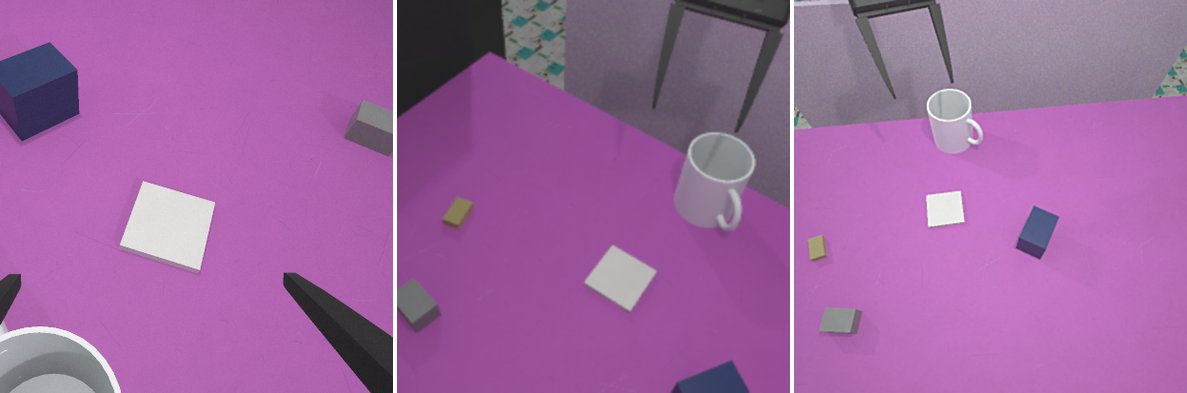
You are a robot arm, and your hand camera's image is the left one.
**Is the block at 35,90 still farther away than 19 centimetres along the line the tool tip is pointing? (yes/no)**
yes

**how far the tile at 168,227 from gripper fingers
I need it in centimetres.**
22.2 centimetres

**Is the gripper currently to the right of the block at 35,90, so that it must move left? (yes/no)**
yes

